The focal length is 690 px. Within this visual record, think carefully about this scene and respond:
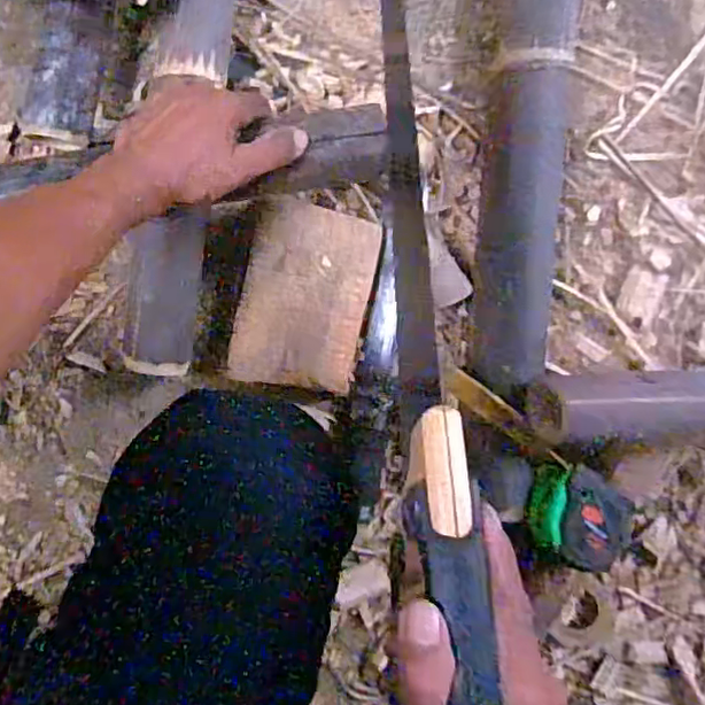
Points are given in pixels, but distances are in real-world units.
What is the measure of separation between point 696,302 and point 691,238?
0.211ft

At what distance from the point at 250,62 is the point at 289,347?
264 mm

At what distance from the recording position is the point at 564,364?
0.731m

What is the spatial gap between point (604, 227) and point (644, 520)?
0.961 feet

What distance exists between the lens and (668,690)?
2.630 ft

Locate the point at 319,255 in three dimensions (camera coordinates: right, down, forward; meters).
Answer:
(-0.036, -0.088, 0.606)

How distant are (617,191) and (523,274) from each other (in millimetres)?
144

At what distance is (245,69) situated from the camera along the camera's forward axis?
604 mm

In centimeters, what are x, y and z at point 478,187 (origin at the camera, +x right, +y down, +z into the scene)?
(10.8, -16.1, 68.4)

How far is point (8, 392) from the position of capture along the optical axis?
23.01 inches

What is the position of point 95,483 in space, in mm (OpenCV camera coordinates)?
(-249, 123, 624)

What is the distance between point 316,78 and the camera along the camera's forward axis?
0.629 metres

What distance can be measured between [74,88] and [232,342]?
259mm

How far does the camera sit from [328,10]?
2.066ft

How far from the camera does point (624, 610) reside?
0.781 metres

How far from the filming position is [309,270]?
23.93 inches

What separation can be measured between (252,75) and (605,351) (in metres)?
0.433

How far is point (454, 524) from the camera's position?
0.346 meters
